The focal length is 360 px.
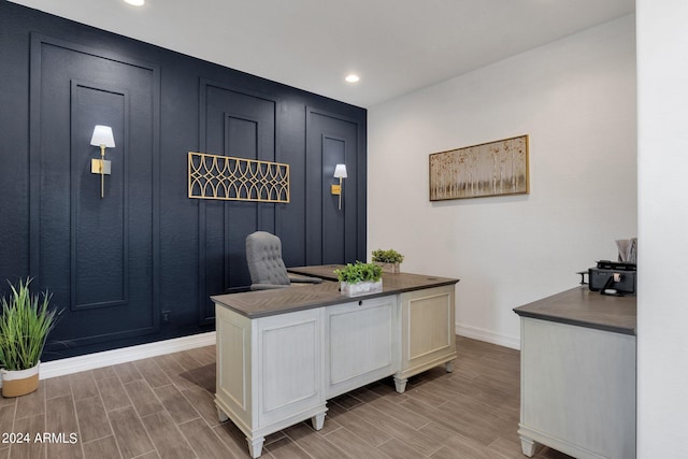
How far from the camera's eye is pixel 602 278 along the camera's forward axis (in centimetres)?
245

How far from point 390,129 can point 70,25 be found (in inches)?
146

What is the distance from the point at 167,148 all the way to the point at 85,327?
6.02 ft

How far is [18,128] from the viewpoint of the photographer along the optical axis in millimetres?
2980

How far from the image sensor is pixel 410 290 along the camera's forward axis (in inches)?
109

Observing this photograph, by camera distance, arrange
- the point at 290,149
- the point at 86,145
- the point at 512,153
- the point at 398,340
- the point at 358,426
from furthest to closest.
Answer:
1. the point at 290,149
2. the point at 512,153
3. the point at 86,145
4. the point at 398,340
5. the point at 358,426

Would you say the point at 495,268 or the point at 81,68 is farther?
the point at 495,268

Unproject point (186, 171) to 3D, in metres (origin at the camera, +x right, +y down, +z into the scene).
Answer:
(-1.66, -0.61, 3.84)

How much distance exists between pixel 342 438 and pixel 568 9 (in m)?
3.70

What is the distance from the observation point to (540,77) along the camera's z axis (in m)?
3.67

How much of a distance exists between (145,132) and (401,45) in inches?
106

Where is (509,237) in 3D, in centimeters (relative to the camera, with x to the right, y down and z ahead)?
(178, 8, 391)

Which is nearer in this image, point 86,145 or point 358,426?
point 358,426

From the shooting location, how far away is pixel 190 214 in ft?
12.7

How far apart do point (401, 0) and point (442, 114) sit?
72.9 inches

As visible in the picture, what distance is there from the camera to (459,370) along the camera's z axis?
3232 mm

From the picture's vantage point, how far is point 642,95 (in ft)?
4.84

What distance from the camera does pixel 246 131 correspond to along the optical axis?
169 inches

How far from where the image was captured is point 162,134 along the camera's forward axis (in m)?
3.70

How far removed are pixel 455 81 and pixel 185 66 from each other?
308 centimetres

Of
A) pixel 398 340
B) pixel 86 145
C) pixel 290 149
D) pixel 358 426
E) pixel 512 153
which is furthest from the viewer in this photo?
pixel 290 149

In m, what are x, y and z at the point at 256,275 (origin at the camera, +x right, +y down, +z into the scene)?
(-0.81, 0.43, 3.38)

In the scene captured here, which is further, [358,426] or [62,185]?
[62,185]
